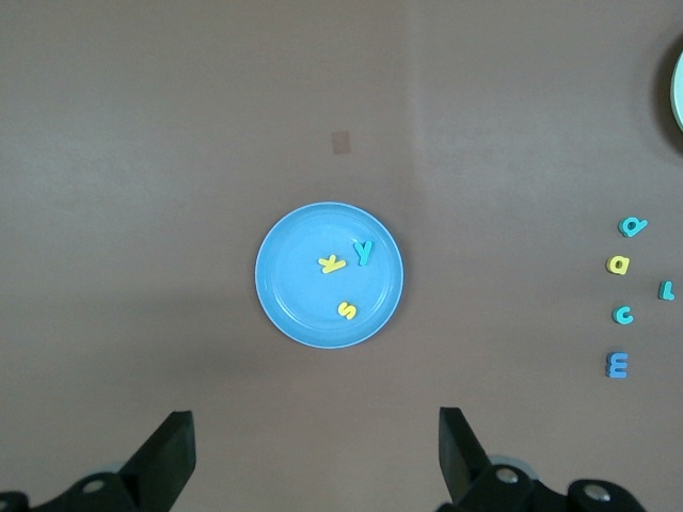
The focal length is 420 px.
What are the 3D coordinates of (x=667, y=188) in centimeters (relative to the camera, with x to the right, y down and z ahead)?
(44.2, -9.9, 56.2)

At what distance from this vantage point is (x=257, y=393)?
59.7cm

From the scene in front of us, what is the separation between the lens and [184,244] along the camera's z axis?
0.575m

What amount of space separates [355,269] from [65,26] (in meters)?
0.504

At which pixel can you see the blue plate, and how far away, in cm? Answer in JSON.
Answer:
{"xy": [290, 286], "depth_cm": 57.4}

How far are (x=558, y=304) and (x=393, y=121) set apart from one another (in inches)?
13.57

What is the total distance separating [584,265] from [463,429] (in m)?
0.535

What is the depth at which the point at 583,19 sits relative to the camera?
0.539m

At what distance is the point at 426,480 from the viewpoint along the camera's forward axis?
0.609 meters

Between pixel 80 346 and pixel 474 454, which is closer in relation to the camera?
pixel 474 454

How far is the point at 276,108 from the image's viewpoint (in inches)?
21.80

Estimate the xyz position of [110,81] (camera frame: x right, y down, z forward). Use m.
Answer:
(-0.316, -0.241, 0.552)

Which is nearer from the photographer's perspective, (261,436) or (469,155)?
(469,155)

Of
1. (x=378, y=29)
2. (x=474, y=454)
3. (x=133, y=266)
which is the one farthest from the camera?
(x=133, y=266)

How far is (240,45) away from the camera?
54.5 centimetres

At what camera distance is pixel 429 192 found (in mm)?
565

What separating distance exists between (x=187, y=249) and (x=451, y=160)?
38.4cm

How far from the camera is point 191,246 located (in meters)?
0.575
